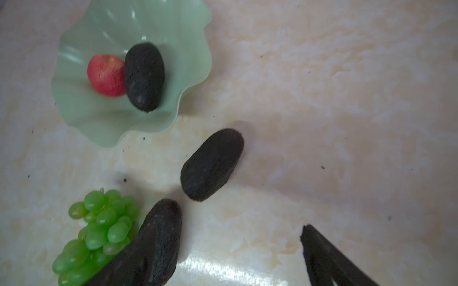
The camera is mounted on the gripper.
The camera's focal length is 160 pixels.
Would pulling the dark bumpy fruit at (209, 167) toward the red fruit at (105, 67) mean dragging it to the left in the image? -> yes
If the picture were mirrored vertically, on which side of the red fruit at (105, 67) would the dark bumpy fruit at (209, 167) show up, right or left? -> right
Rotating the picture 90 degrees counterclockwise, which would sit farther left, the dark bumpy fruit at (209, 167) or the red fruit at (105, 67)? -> the red fruit
